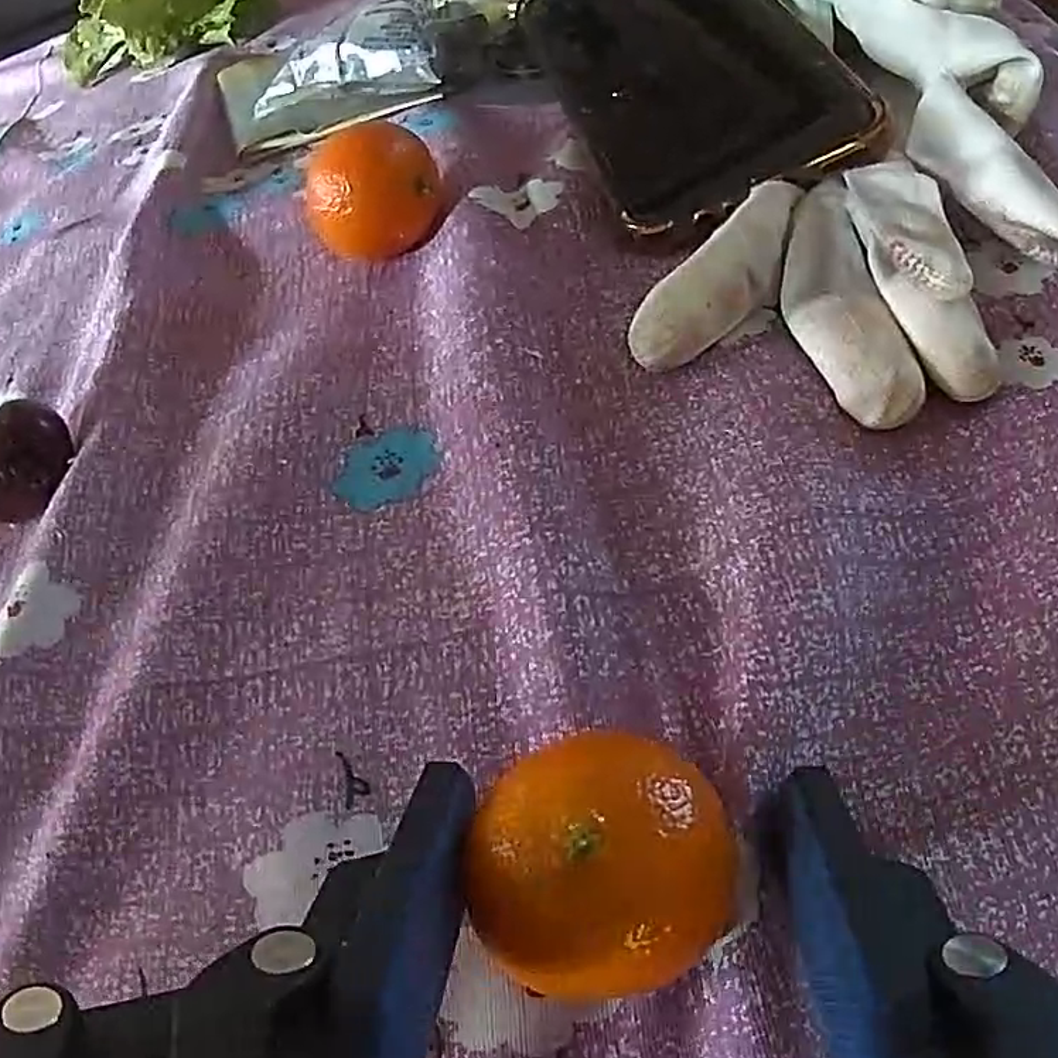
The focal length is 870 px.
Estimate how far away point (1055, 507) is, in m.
0.150
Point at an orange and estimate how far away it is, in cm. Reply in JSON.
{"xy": [601, 864], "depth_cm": 9.8}
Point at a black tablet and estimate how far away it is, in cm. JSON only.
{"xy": [705, 77], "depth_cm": 22.0}
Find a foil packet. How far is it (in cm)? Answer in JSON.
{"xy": [337, 84], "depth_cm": 25.7}
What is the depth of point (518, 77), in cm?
27.6
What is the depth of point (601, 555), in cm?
15.3
